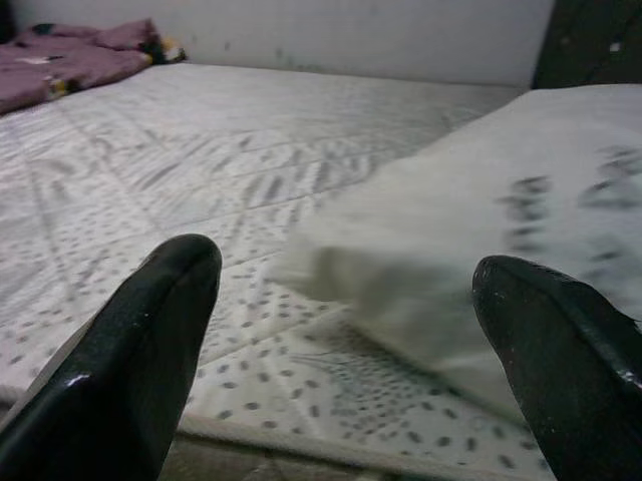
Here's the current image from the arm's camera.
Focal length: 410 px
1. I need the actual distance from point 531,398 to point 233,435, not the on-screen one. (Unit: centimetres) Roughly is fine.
21 centimetres
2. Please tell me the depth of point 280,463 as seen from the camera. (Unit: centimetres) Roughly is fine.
24 centimetres
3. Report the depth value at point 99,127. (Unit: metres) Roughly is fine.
0.76 metres
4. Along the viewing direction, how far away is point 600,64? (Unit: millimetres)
936 millimetres
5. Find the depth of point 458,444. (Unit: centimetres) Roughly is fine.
25 centimetres
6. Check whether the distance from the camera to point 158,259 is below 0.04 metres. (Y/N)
N
